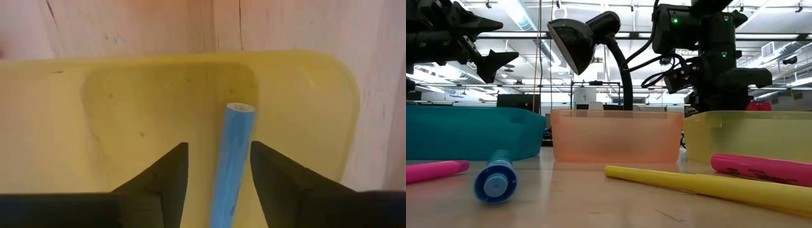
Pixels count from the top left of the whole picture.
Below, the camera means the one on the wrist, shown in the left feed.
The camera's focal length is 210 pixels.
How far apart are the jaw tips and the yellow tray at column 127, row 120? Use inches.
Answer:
The yellow tray at column 127, row 120 is 2.6 inches away.
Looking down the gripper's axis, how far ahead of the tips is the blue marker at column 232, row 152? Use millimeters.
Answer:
About 13 millimeters.
